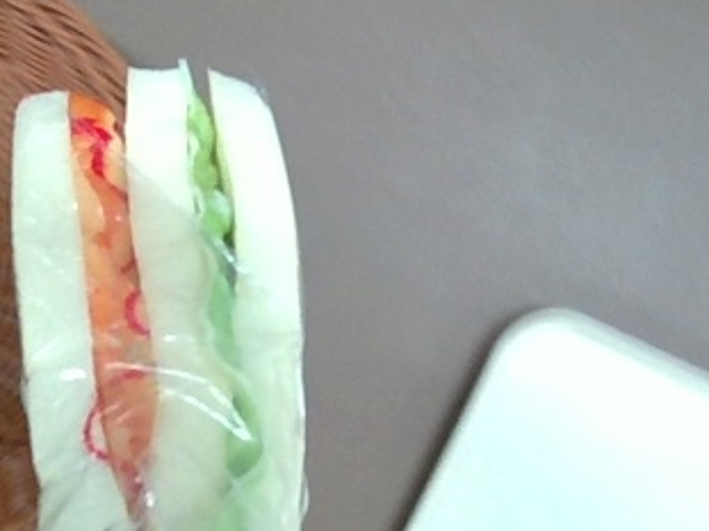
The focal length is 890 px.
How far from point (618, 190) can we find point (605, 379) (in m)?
0.09

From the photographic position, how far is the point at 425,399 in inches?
17.39

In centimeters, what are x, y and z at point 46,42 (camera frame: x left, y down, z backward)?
(13.0, -9.4, -36.4)

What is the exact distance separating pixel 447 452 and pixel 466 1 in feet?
0.72

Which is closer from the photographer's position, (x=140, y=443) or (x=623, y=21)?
(x=140, y=443)

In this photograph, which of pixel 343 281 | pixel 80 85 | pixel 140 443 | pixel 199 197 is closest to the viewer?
pixel 140 443

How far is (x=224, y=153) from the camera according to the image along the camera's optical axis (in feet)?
0.49

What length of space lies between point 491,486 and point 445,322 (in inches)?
3.37

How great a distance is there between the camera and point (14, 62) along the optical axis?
390 mm

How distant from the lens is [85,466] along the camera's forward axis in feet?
0.39

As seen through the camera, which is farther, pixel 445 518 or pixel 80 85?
pixel 445 518

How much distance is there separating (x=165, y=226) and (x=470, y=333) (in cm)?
31.8

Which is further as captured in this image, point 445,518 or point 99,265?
point 445,518

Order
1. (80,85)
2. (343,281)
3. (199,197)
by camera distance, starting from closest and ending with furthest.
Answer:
(199,197)
(80,85)
(343,281)

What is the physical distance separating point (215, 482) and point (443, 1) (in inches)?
13.60

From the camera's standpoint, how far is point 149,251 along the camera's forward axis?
0.14m

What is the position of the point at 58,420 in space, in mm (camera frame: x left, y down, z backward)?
(42, 22, -123)

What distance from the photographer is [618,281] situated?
0.45 m

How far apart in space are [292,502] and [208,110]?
70mm

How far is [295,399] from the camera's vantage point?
134mm

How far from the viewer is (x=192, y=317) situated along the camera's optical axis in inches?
5.22

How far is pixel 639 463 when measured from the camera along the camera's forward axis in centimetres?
45.4

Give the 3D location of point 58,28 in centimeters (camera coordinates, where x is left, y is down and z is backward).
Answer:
(12.1, -9.7, -35.3)
